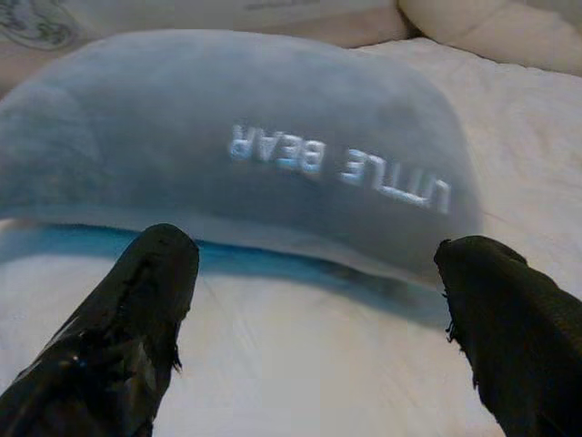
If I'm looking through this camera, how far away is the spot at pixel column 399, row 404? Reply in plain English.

23 centimeters, roughly.

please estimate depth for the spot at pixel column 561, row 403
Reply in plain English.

Roughly 6 centimeters.

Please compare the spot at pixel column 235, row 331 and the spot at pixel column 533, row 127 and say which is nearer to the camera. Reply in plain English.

Closer: the spot at pixel column 235, row 331

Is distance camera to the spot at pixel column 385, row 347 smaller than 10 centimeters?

No.

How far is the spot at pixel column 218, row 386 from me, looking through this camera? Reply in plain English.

It's roughly 23 centimeters from the lens.

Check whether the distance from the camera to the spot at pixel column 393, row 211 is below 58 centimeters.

Yes.

